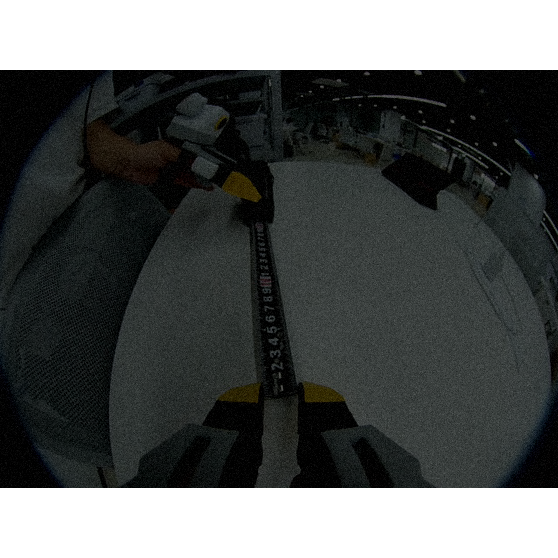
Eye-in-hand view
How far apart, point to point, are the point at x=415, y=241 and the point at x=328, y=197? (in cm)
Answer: 17.4 cm
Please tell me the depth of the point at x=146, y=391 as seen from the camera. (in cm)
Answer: 11.6 cm
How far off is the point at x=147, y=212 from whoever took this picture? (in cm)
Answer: 26.7 cm
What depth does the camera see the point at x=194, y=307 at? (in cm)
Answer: 17.0 cm
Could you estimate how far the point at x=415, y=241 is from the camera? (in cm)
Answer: 22.6 cm
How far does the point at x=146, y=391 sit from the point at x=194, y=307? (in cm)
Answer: 10.1 cm
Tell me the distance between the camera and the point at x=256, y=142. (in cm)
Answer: 96.2 cm
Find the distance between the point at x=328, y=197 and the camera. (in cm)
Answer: 30.5 cm
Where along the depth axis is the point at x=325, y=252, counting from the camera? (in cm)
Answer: 21.0 cm
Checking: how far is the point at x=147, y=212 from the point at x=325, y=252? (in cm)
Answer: 33.8 cm
